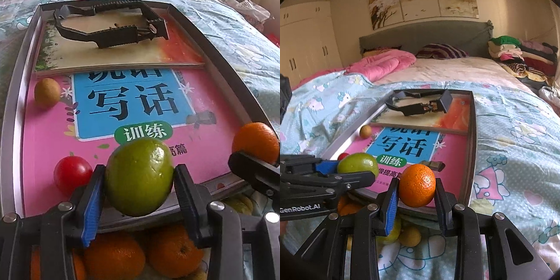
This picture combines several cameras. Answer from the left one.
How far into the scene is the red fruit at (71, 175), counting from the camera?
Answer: Looks like 10.6 cm.
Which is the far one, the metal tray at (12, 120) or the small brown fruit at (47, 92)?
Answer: The small brown fruit, by depth.
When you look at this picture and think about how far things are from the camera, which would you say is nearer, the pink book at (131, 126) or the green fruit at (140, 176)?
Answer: The green fruit is in front.
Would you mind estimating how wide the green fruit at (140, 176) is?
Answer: Best guess: 3.9 cm.
